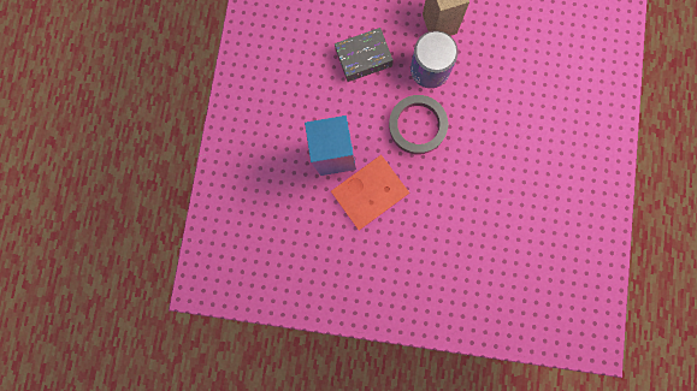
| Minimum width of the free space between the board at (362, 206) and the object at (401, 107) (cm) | 3.3 |
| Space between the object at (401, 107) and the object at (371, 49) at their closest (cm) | 6.9 |
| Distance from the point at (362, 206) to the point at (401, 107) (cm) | 19.0 |
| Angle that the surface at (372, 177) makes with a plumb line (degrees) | 90 |
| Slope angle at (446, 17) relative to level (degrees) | 90 |
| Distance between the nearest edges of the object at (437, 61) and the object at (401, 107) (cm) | 2.0 |
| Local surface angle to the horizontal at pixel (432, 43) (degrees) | 0 |
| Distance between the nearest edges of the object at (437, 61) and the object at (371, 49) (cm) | 3.3 |
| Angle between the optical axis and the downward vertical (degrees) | 5 |
